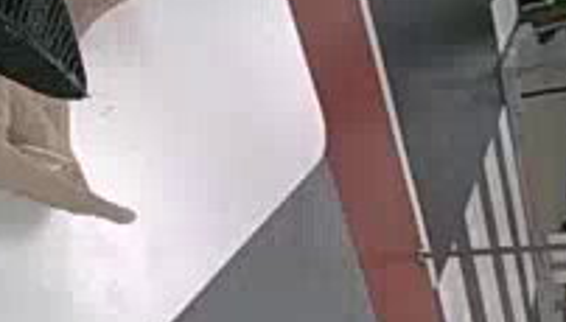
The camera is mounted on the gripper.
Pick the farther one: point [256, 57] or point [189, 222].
Point [256, 57].
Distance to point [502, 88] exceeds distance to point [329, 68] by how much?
356 cm.
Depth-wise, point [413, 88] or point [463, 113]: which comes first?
Point [413, 88].
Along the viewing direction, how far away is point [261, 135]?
53 cm.
